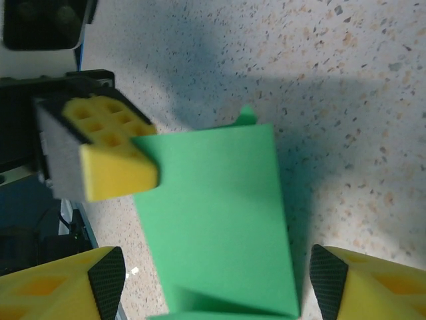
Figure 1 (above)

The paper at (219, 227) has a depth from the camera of thirteen centimetres.
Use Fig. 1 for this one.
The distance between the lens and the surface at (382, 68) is eleven centimetres.
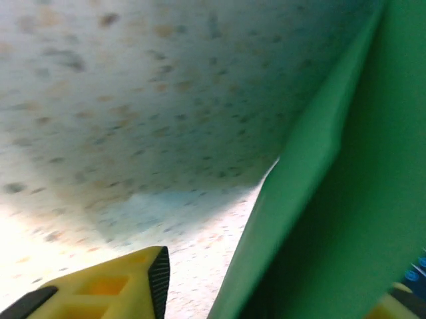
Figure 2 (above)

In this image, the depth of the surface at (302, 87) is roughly ten centimetres.
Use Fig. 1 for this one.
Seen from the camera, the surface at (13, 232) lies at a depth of forty-two centimetres.
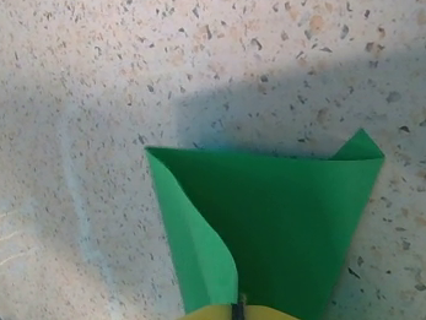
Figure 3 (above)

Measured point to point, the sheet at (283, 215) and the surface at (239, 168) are two centimetres apart.
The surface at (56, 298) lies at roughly thirty-eight centimetres from the camera.
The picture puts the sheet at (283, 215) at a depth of fourteen centimetres.
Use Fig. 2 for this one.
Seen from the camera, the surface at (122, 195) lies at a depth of nine centimetres.
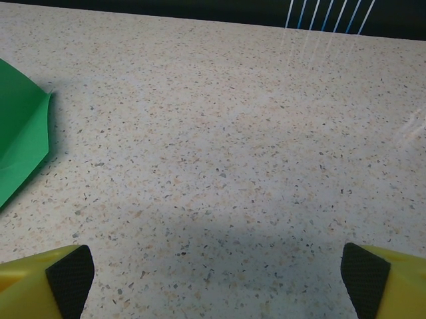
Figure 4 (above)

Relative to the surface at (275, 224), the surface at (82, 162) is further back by three centimetres.
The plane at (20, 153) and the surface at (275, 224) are twenty-one centimetres apart.
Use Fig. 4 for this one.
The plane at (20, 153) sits twenty-one centimetres from the camera.
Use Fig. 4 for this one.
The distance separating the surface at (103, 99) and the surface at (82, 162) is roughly eight centimetres.
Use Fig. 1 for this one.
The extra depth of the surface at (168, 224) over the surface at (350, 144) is three centimetres.
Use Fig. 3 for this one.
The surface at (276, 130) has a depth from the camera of fifteen centimetres.
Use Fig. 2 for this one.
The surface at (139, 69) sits six centimetres from the camera.
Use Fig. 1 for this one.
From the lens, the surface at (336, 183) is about twelve centimetres away.
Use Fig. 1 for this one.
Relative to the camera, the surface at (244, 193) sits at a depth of twelve centimetres.
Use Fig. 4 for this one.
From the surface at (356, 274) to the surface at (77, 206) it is eighteen centimetres.
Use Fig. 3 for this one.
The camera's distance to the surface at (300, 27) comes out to thirteen centimetres.
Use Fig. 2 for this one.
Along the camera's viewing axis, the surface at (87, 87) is six centimetres out.
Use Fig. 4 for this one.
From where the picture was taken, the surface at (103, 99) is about twenty-six centimetres away.
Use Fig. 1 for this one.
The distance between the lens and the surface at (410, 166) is ten centimetres.
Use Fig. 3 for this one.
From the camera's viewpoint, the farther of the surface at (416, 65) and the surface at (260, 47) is the surface at (260, 47).
